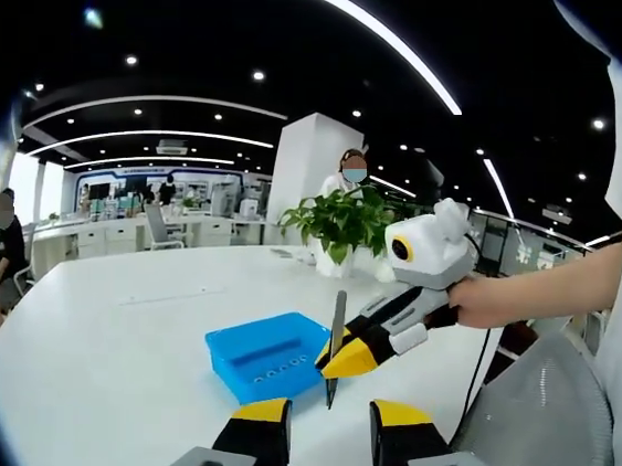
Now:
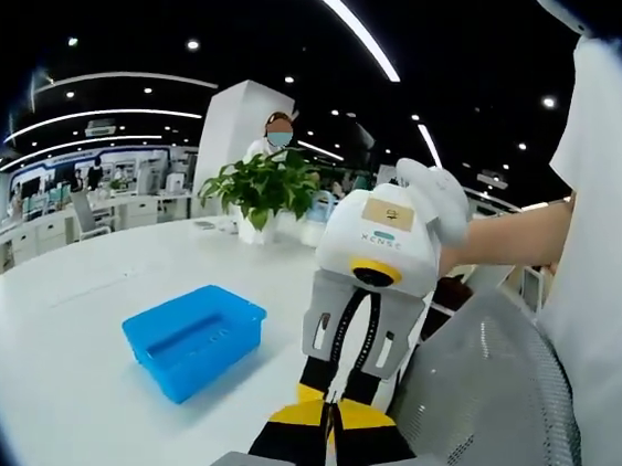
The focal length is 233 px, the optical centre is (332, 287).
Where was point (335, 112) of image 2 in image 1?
[403, 146]
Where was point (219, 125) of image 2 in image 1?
[291, 156]
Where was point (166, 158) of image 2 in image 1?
[239, 183]
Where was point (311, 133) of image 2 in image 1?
[381, 167]
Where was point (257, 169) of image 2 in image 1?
[337, 204]
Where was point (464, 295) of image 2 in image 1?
[530, 339]
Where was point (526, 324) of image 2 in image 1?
[584, 367]
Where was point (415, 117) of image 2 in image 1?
[480, 152]
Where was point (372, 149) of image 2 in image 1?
[442, 186]
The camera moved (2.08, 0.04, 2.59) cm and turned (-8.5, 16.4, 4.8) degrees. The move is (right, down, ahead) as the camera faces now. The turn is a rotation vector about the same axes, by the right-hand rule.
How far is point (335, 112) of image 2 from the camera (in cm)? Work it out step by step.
Match in image 1: (403, 146)
Lens distortion: too large to triangulate
Depth by eye ≈ 317.6 cm
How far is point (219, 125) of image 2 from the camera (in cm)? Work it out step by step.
Match in image 1: (291, 156)
Lens distortion: too large to triangulate
Depth by eye ≈ 239.7 cm
